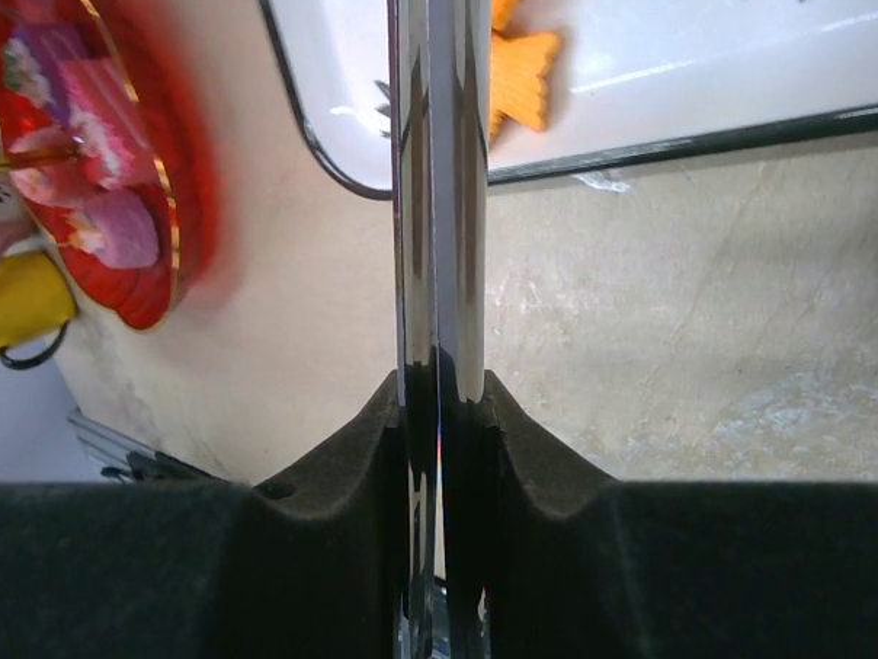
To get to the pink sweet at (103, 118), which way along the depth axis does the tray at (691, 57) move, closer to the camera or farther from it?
farther
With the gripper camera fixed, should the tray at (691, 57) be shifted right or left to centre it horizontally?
left
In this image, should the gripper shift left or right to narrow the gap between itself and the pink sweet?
left
